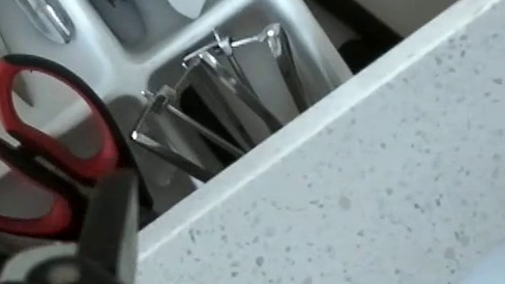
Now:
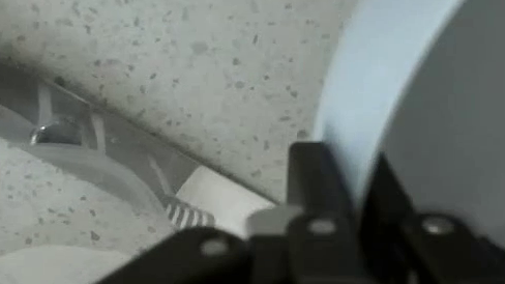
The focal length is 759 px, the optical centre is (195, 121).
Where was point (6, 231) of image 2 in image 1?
out of view
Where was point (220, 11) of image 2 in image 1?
out of view
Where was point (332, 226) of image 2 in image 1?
on the gripper
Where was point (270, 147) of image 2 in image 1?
out of view
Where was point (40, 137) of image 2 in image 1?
out of view
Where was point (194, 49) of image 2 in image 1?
out of view
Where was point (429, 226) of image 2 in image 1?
on the gripper
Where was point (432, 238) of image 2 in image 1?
on the gripper
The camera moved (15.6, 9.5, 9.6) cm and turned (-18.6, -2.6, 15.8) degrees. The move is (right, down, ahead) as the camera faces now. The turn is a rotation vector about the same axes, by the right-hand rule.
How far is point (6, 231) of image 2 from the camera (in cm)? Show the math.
Same point in image 1: out of view, so can't triangulate
Depth by eye ≈ 28.3 cm
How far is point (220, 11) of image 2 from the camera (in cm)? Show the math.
Same point in image 1: out of view, so can't triangulate
Depth by eye ≈ 26.7 cm
